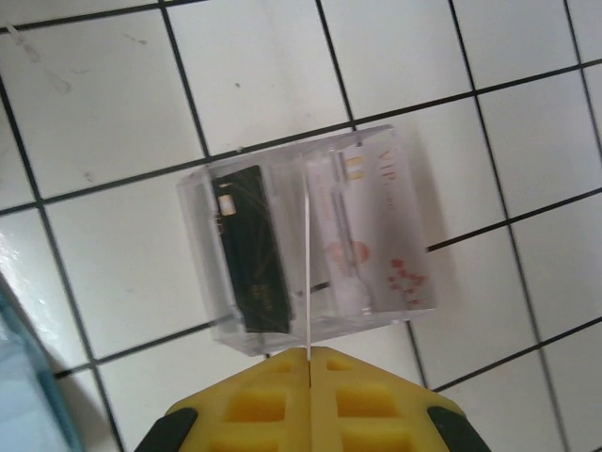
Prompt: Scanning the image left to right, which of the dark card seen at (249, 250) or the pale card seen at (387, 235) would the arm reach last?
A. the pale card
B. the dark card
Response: A

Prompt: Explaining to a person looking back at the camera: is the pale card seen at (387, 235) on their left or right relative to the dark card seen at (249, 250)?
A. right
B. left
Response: B

